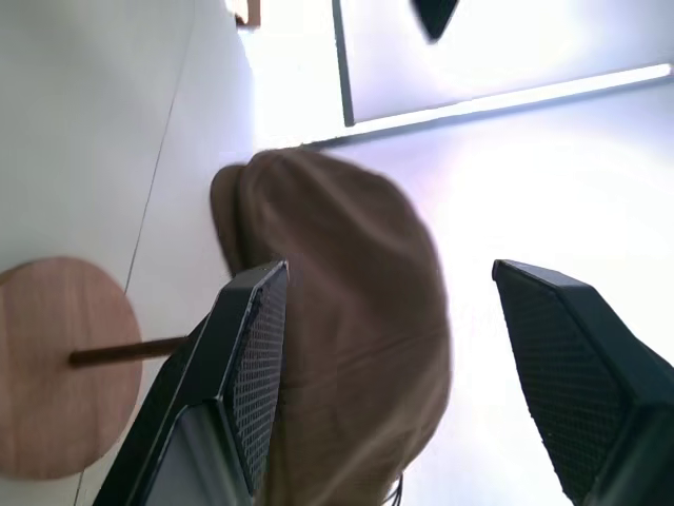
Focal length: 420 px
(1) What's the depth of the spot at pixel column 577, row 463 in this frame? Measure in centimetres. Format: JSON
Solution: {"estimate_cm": 6.7}
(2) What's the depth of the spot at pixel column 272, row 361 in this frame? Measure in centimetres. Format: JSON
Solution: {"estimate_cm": 8.2}
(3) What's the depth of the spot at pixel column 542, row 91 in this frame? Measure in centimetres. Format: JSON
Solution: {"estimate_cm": 97.2}
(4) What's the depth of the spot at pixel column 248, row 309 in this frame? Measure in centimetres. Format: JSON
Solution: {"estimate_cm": 7.3}
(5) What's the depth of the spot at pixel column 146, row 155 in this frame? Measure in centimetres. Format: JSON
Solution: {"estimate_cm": 43.7}
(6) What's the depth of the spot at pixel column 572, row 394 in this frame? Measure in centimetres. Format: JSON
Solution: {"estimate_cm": 6.9}
